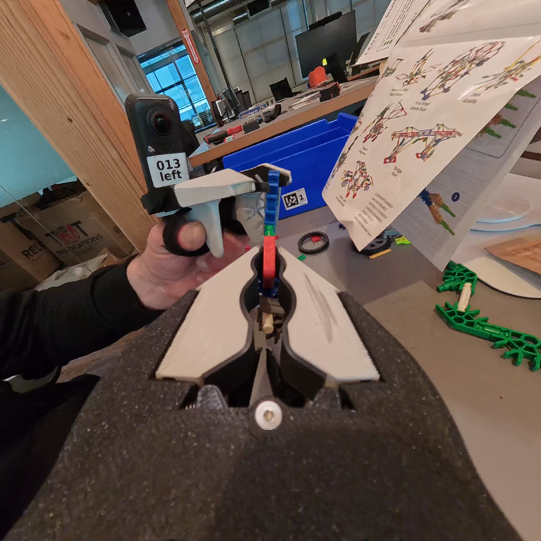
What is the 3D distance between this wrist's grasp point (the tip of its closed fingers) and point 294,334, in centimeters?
8.5

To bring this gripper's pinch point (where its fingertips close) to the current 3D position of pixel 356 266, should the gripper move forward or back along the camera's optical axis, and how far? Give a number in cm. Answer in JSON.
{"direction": "forward", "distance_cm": 11.6}

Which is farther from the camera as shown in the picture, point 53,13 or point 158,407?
point 53,13

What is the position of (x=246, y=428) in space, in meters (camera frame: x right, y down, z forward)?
(-0.005, 0.034, 0.049)

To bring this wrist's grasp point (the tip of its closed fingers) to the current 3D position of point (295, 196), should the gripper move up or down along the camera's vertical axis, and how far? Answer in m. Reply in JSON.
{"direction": "up", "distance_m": 0.114}

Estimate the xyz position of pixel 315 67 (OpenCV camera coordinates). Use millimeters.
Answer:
(971, -4381, 4905)

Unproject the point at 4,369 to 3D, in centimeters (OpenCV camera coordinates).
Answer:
(-32.9, 12.3, 28.1)

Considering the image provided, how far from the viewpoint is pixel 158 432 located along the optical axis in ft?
0.158

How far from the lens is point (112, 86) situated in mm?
3570

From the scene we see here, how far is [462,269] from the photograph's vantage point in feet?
0.692

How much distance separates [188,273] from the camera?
0.768 ft

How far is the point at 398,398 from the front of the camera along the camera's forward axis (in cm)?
5.9

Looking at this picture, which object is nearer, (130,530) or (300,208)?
(130,530)

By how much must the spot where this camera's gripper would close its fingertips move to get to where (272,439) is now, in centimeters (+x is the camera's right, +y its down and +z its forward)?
(0.0, 5.1, -10.3)

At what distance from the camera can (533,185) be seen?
0.884ft

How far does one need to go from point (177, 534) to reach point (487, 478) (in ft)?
0.547

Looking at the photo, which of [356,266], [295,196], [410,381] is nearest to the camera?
[410,381]

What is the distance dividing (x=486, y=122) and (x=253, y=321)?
0.234 meters

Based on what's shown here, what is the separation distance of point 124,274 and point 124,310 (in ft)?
0.141

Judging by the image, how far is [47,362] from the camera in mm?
314

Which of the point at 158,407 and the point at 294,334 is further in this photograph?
the point at 294,334

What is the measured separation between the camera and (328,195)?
0.236 m

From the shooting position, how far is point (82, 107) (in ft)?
1.924

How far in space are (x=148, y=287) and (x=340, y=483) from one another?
24.1 centimetres

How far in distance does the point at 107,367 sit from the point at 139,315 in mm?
318

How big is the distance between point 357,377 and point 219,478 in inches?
1.62

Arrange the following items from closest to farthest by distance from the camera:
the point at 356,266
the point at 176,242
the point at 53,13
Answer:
the point at 176,242 → the point at 356,266 → the point at 53,13
